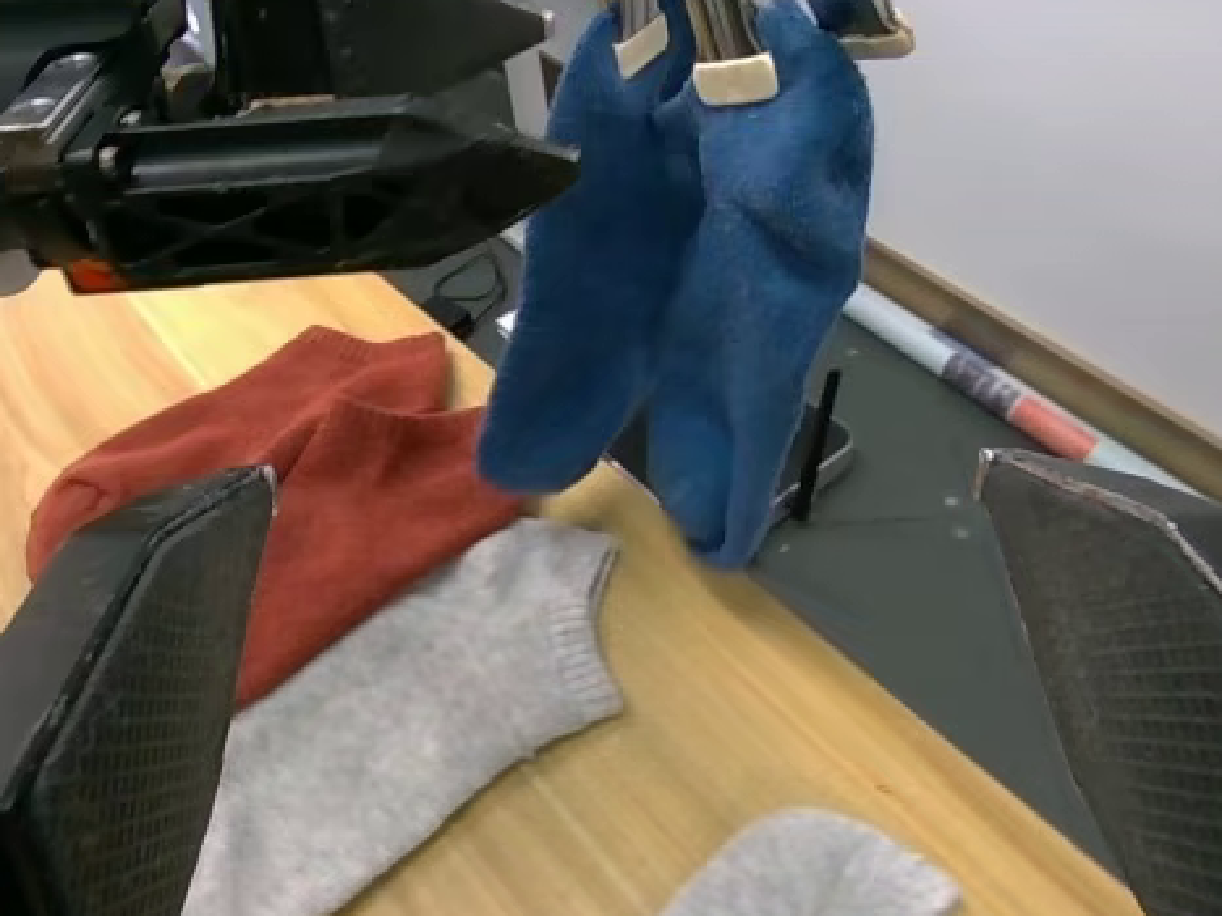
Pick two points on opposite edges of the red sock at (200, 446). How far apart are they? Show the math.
Real size ~ 18.3 cm
Edge pixels: (32, 524), (441, 337)
Size in the image = sqrt((441 - 32)**2 + (524 - 337)**2) = 450 px
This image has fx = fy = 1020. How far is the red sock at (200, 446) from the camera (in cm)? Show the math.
Depth = focal length * real size / size in the image = 1020 * 18.3 / 450 = 41.5 cm
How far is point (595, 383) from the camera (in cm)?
33.9
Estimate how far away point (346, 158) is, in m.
0.154
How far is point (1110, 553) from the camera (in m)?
0.081
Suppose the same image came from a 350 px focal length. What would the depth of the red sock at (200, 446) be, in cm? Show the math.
Depth = focal length * real size / size in the image = 350 * 18.3 / 450 = 14.2 cm
